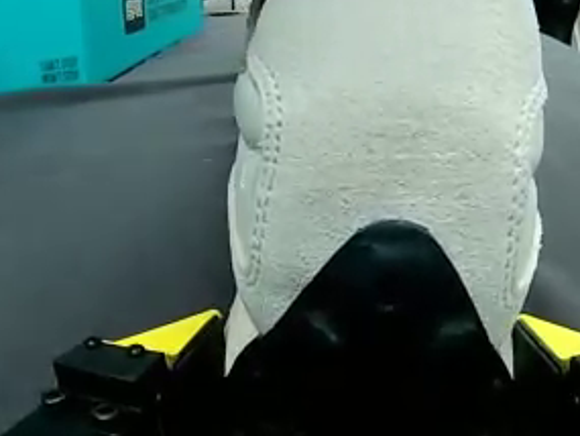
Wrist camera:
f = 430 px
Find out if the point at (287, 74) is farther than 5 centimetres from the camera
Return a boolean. True
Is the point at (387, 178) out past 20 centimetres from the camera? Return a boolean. False
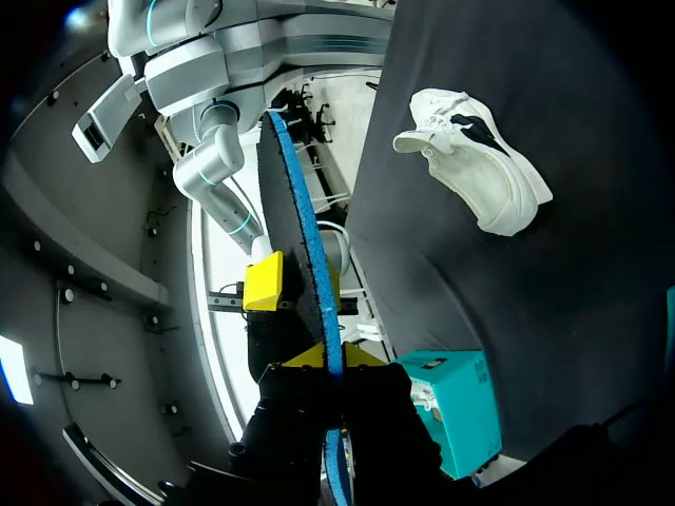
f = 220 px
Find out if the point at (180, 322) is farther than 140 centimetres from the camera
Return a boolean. True
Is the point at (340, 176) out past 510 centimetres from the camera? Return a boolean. False
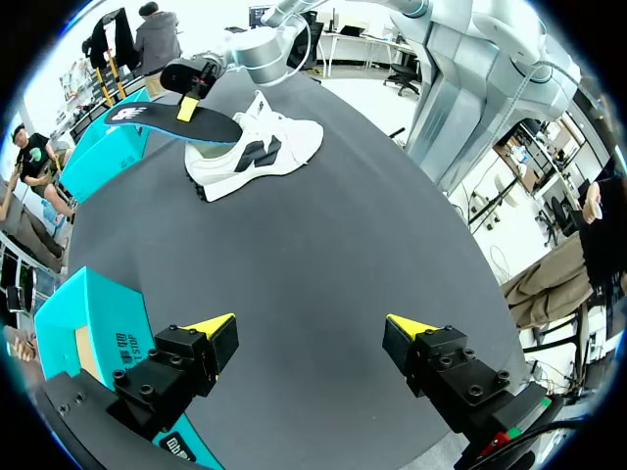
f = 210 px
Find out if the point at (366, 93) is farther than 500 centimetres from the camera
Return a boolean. False
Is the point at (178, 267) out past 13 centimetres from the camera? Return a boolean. True
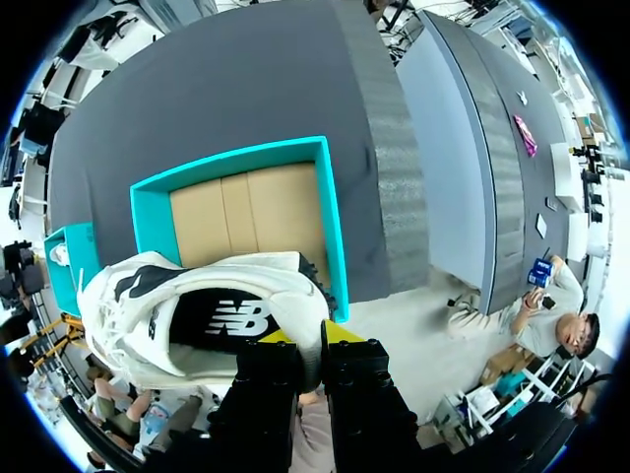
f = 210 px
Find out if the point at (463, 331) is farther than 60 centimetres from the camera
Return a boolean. True
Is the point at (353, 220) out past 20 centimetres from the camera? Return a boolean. True
